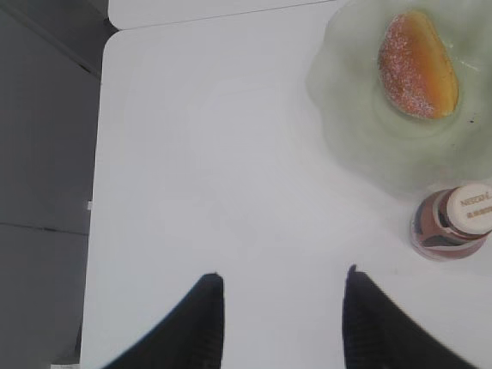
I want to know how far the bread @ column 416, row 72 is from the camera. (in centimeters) about 39.5cm
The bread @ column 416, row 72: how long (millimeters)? about 107mm
